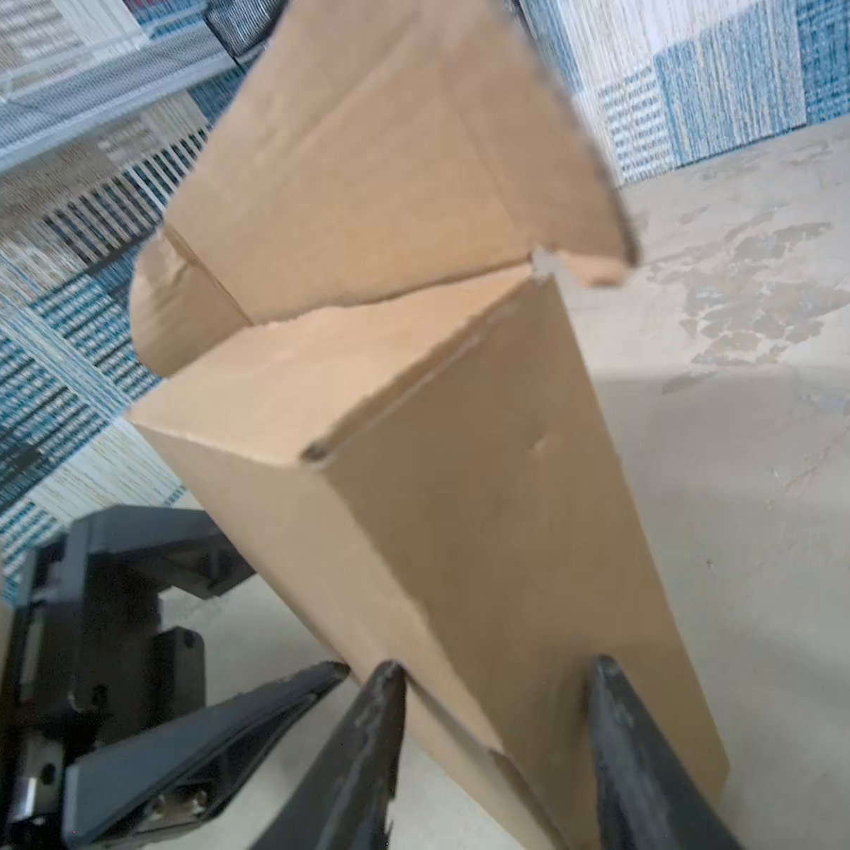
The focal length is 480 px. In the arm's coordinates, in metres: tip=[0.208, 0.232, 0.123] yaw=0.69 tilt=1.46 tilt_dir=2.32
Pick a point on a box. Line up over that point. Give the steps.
Box: pixel (372, 417)
Where the gripper would land: (490, 693)
Offset right in the picture: about 0.016 m (as if seen from straight overhead; perspective puts the point's pixel left of the landing spot)
Offset up in the picture: about 0.000 m
Picture right, in the arm's axes = (cos(yaw), sin(yaw)) = (cos(0.69), sin(0.69)) = (0.771, 0.637)
Picture up, in the arm's axes = (-sin(yaw), cos(yaw)) = (-0.637, 0.771)
Move = offset right * picture right + offset up * picture up = 0.016 * (0.771, 0.637) + 0.000 * (-0.637, 0.771) = (0.012, 0.010) m
Target = tip + move = (0.208, 0.232) + (0.012, 0.010) = (0.220, 0.242) m
Length of the move = sqrt(0.012^2 + 0.010^2) = 0.016 m
Already lined up (within 0.02 m)? 0.016 < 0.02, so yes
